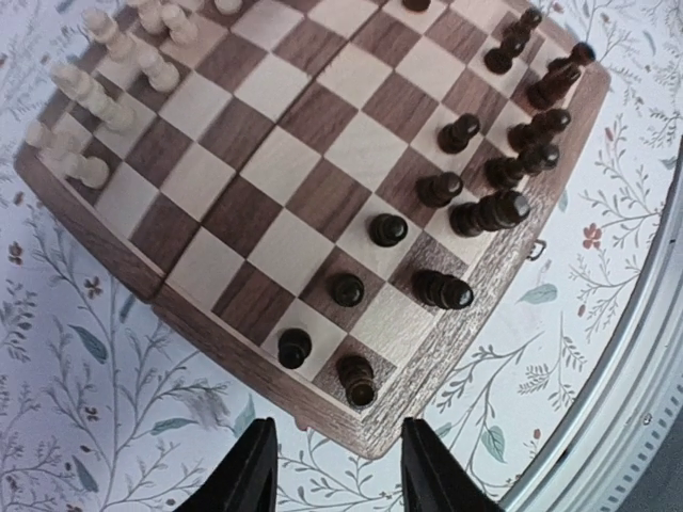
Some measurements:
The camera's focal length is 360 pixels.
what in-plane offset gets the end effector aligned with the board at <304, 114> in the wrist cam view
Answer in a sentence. Move 17 millimeters left and 74 millimeters up to align with the board.
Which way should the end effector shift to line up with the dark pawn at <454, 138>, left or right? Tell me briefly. Hmm, right.
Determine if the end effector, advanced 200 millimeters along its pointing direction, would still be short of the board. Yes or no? No.
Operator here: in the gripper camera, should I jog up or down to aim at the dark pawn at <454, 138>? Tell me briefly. Up, in the camera frame.
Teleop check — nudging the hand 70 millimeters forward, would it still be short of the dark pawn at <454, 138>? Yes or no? Yes.
